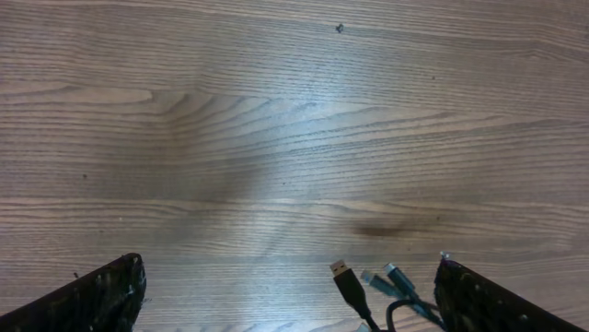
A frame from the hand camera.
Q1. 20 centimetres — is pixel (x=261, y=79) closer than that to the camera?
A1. Nope.

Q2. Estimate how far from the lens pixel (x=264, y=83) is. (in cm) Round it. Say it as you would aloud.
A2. Thirty-five centimetres.

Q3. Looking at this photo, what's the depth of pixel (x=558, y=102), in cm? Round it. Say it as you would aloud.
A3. Forty-one centimetres.

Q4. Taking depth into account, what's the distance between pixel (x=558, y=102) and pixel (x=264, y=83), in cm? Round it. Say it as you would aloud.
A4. Forty-one centimetres.

